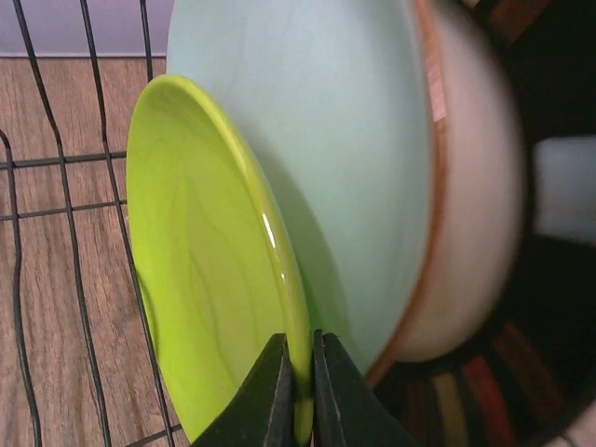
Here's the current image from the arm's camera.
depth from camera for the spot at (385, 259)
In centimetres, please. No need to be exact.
Approx. 9 centimetres
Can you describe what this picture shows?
A close-up from a gripper camera shows a bright green dish and several other dishes standing upright in a dark wire rack above a wooden surface, with black gripper fingers at the bottom edge.
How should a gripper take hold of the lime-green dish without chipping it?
Pinch it gently by its rim and lift it straight out without knocking the dishes beside it.
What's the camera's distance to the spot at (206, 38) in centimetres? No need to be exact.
Approx. 16 centimetres
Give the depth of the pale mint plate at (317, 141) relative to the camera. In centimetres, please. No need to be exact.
Approx. 11 centimetres
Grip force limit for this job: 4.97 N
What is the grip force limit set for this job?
4.97 N
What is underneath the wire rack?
A brown wood-grain surface
